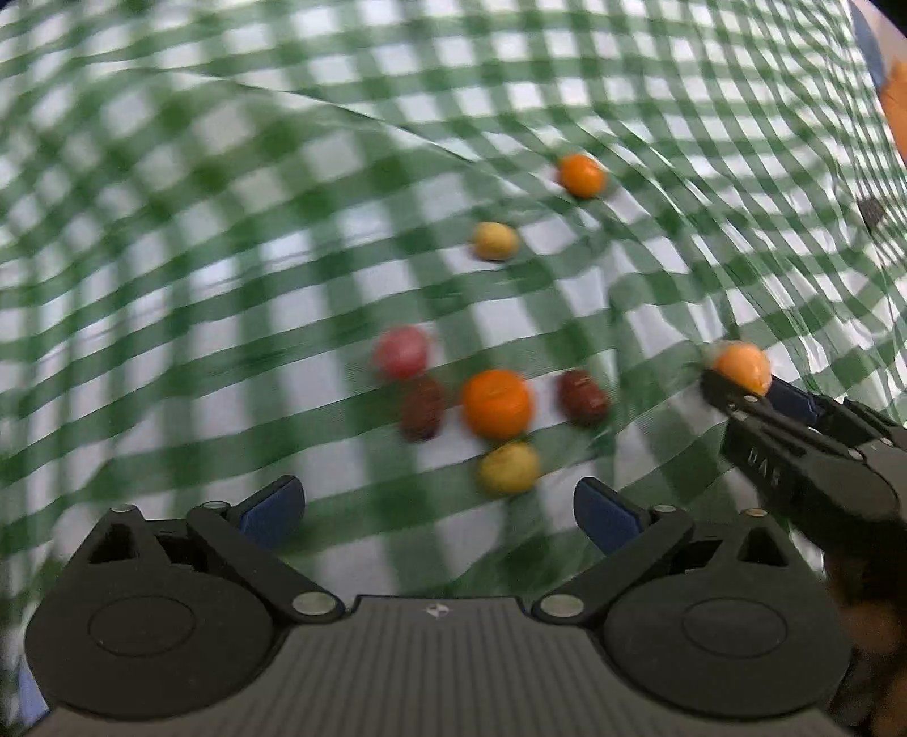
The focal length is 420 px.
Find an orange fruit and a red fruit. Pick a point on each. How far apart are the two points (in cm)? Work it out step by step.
Orange fruit: pixel (496, 397), depth ≈ 21.0 cm
Red fruit: pixel (401, 351), depth ≈ 22.9 cm
Difference across the image ≈ 5.5 cm
Depth difference = 22.9 - 21.0 = 1.9 cm
Distance = sqrt(difference across the image^2 + depth difference^2) = sqrt(5.5^2 + 1.9^2) = 5.8 cm
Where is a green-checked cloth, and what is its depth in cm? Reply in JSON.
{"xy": [234, 190], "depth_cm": 26.8}
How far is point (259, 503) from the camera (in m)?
0.11
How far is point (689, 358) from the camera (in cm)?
22.8
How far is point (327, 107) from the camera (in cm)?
24.3
